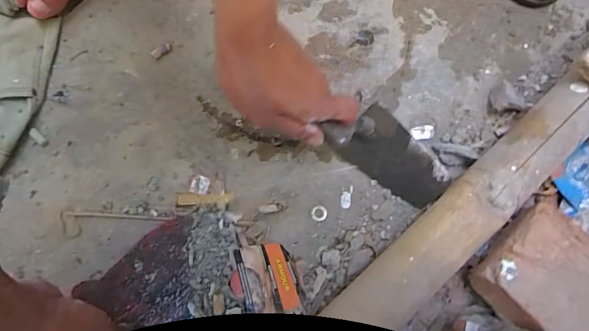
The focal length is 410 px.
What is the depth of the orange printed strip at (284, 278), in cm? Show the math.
Edge pixels: (274, 243), (290, 313)
Physical span ~ 7.0 cm
Span in the image = sqrt((290 - 274)**2 + (313 - 243)**2) = 72 px
Distance = focal length * physical span / span in the image = 410 * 7.0 / 72 = 39.9 cm
